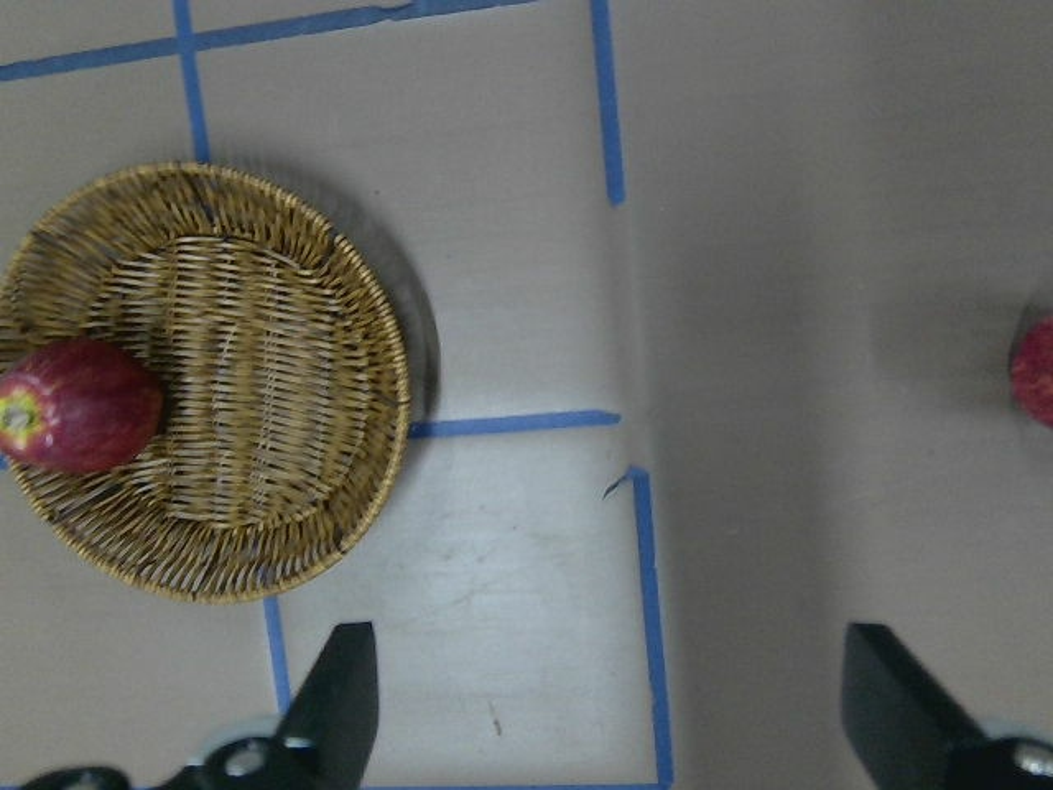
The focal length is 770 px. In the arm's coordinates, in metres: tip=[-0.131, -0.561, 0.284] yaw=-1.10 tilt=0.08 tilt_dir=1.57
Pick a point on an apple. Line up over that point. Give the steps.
Apple: pixel (78, 402)
Going straight down, the gripper lands at: (609, 377)
Offset right in the image ~ -0.271 m
Offset up in the image ~ 0.000 m
Image right, in the arm's axes = (cos(yaw), sin(yaw)) = (cos(-1.10), sin(-1.10)) = (0.454, -0.891)
Image up, in the arm's axes = (-sin(yaw), cos(yaw)) = (0.891, 0.454)
Move = offset right * image right + offset up * image up = -0.271 * (0.454, -0.891) + 0.000 * (0.891, 0.454) = (-0.123, 0.241) m
Target = tip + move = (-0.131, -0.561) + (-0.123, 0.241) = (-0.254, -0.320) m
Length of the move = sqrt((-0.123)**2 + 0.241**2) = 0.271 m
Lined up before the move (within 0.02 m)? 0.271 >= 0.02, so no
